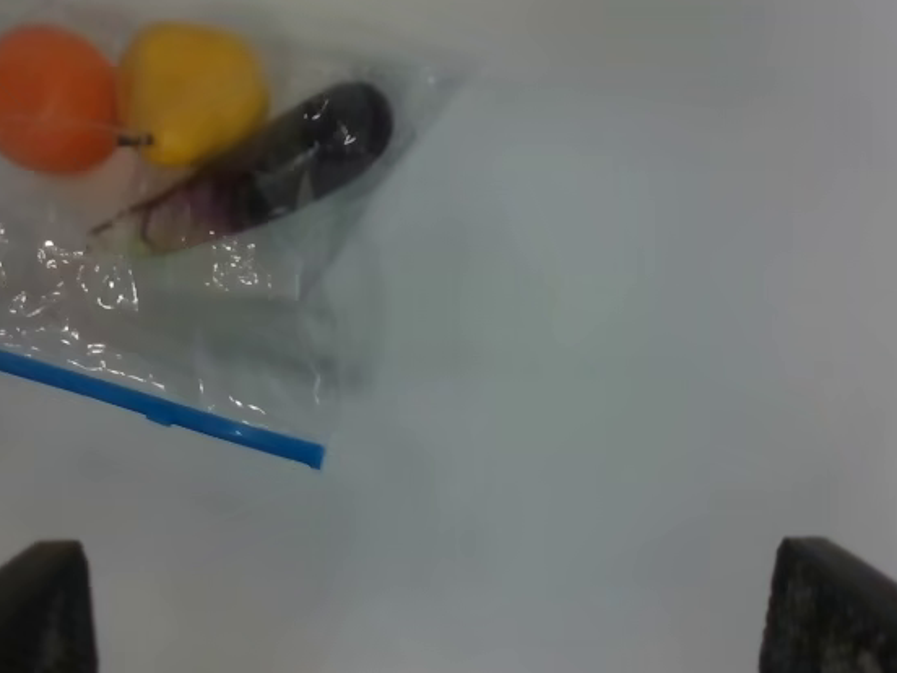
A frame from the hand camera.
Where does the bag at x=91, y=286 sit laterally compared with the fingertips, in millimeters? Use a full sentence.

Relative to the jaws, the side-to-side position of the bag at x=91, y=286 is 152 mm to the left.

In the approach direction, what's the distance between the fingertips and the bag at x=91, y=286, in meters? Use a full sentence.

The remaining forward travel before the fingers are even with the bag at x=91, y=286 is 0.400 m.

